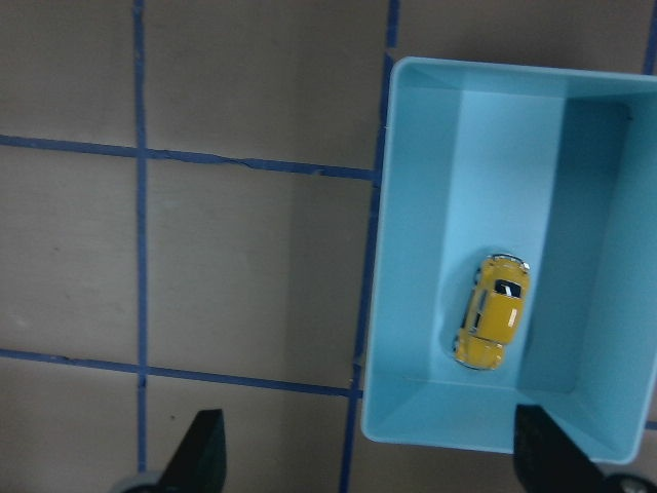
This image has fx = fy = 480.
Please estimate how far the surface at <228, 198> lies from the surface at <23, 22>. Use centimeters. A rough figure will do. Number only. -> 26
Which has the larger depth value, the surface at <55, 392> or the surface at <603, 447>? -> surface at <55, 392>
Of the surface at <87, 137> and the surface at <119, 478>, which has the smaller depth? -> surface at <87, 137>
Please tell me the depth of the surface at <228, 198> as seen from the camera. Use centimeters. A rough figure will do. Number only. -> 49
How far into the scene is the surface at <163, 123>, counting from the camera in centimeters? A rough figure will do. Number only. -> 47
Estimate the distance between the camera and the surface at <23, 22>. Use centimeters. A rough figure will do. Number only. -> 46
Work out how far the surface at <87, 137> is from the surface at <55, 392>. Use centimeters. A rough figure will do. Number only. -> 30
